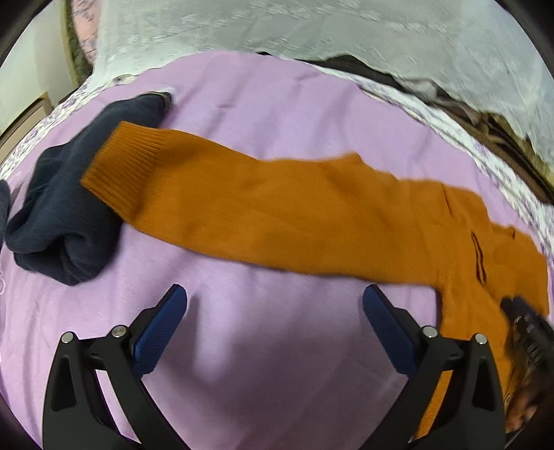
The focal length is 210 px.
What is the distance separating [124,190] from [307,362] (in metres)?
0.156

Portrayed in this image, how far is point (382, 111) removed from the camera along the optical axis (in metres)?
0.277

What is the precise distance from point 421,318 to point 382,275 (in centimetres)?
4.8

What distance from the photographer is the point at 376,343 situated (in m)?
0.109

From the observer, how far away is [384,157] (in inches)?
8.58

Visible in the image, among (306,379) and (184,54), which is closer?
(306,379)

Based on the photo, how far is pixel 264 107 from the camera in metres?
0.239

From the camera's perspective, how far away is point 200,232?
5.30 inches

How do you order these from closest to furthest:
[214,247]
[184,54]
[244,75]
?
[214,247]
[244,75]
[184,54]

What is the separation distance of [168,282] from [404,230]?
173 mm

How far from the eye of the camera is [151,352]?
0.211 ft

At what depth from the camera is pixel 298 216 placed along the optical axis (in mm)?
154

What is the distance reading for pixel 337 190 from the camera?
0.165 metres

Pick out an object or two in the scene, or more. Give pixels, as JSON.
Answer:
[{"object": "dark navy garment", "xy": [59, 215]}]

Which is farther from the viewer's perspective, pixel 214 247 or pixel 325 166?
pixel 325 166

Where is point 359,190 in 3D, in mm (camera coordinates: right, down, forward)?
(67, -29, 157)

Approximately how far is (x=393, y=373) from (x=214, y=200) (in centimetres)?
17.2

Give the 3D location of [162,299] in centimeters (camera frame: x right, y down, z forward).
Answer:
(-5.3, 3.5, 8.9)
